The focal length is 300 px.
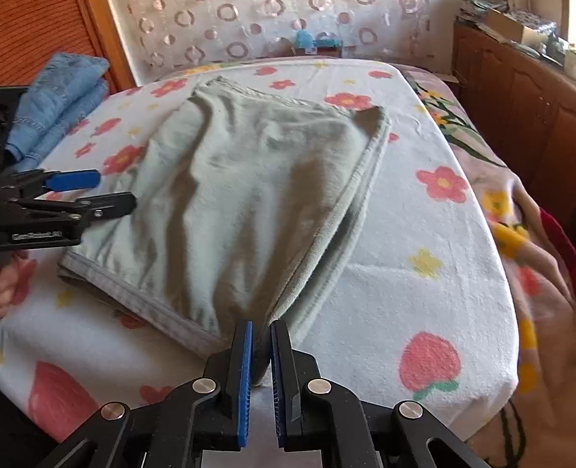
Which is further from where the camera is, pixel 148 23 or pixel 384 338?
pixel 148 23

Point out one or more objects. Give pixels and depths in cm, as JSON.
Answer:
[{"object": "bed", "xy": [431, 291], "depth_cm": 15.2}, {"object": "green pants", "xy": [244, 195], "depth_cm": 20.1}]

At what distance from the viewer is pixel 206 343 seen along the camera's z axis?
136mm

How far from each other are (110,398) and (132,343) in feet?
0.116

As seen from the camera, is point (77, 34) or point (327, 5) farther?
point (327, 5)

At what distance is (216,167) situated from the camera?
22.2cm

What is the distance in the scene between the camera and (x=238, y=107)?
0.286 meters

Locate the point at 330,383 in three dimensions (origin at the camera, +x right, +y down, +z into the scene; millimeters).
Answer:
(12, 41, 76)

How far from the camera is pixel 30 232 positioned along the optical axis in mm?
137

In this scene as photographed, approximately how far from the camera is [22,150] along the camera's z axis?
28.6 cm

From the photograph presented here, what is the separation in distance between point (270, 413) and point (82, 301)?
0.144 metres

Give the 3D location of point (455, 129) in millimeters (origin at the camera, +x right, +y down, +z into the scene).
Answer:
(494, -311, 747)

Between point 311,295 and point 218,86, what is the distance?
0.284 metres

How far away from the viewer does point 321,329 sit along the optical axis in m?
0.144

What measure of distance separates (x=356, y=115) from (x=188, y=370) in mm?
260

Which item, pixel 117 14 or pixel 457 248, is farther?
pixel 117 14

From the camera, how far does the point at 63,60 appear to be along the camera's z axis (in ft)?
1.220

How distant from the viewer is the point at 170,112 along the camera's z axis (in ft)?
1.167
